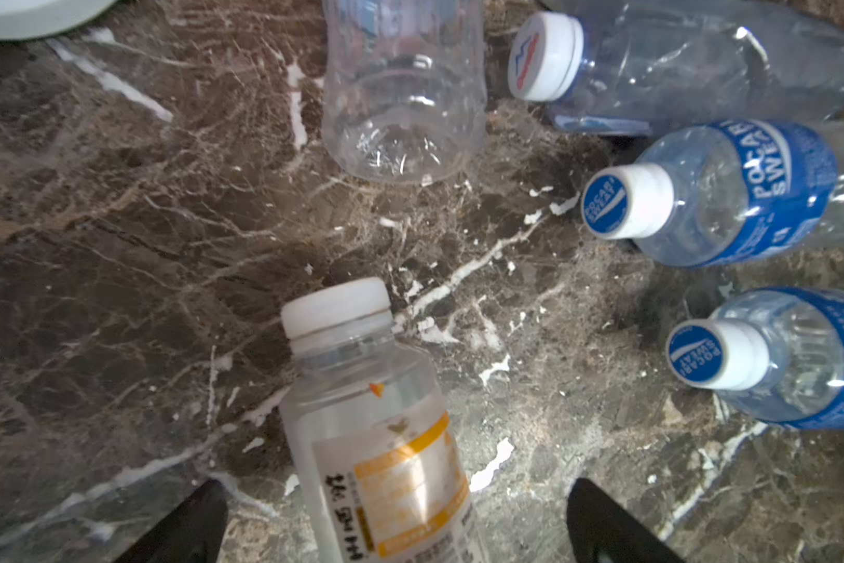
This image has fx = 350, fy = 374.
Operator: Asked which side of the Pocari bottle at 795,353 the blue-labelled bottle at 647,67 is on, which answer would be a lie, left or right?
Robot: right
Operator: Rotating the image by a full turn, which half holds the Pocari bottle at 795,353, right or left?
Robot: right
